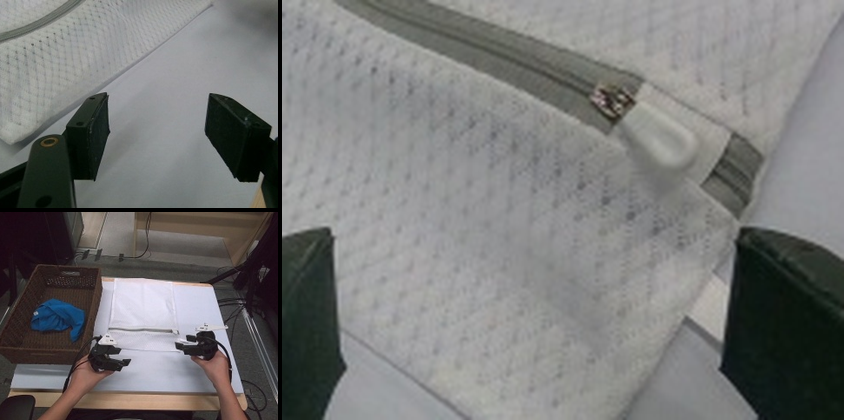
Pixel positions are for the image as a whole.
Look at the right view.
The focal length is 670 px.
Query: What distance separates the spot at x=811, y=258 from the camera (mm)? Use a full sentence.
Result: In camera coordinates, the spot at x=811, y=258 has a depth of 92 mm.
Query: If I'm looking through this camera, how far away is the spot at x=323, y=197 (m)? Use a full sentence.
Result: Along the camera's viewing axis, the spot at x=323, y=197 is 0.183 m out.
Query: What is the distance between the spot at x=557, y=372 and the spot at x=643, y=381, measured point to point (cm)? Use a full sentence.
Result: The distance from the spot at x=557, y=372 to the spot at x=643, y=381 is 1.9 cm.
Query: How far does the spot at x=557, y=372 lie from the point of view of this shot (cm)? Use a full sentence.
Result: The distance between the lens and the spot at x=557, y=372 is 14.9 cm.
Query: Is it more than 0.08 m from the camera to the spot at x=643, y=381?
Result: yes
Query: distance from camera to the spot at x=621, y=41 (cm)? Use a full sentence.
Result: Relative to the camera, the spot at x=621, y=41 sits at a depth of 18.8 cm.
